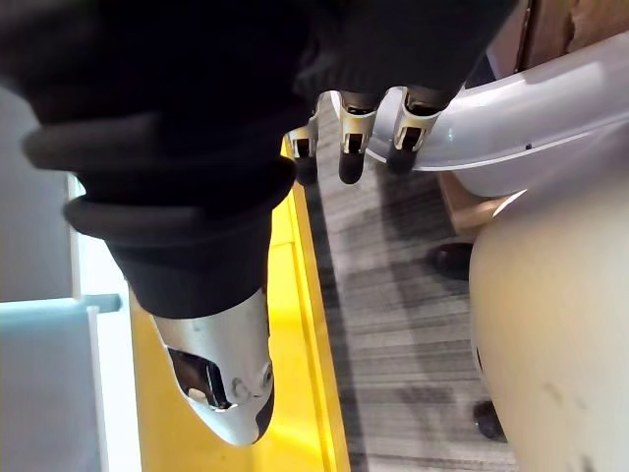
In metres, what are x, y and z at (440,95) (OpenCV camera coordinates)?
(0.044, -0.050, 0.099)

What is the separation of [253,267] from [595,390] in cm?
12.7

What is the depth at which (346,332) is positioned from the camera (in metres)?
0.673

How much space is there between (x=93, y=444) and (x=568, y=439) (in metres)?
1.183

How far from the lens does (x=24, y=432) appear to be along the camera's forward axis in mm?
745

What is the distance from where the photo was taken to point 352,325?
2.191 feet

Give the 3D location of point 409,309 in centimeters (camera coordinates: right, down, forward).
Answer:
(20.8, 12.9, 61.1)

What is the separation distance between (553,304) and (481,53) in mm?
97

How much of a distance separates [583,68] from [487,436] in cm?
61.0

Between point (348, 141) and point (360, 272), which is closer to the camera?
point (348, 141)

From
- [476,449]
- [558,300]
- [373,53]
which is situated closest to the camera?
[373,53]

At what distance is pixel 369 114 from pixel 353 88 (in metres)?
0.058

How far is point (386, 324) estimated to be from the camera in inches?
24.88

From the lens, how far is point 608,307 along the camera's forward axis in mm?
100

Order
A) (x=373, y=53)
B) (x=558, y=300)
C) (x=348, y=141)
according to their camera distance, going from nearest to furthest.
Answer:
(x=373, y=53), (x=558, y=300), (x=348, y=141)

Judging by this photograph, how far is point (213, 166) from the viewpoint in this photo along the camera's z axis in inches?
2.09

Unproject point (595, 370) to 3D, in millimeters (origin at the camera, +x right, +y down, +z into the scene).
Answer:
(101, 43, 103)

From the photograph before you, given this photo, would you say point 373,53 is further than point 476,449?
No

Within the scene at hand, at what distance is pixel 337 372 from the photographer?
0.673m

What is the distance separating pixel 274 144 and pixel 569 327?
4.94 inches

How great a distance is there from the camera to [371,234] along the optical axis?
0.663 metres

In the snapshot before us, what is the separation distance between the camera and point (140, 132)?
0.046 metres

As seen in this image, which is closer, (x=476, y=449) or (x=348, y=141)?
(x=348, y=141)
